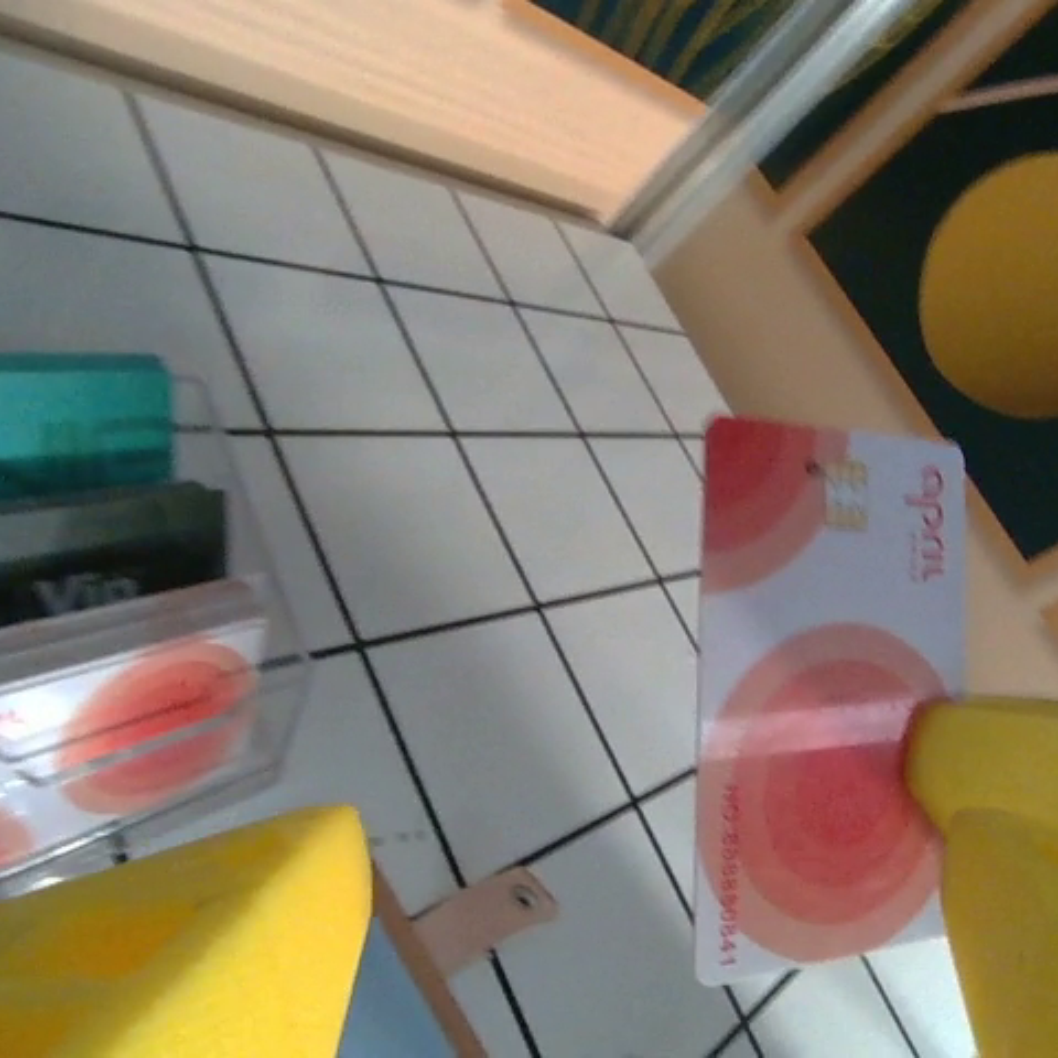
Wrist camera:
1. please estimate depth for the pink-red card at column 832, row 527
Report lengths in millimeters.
about 143 mm
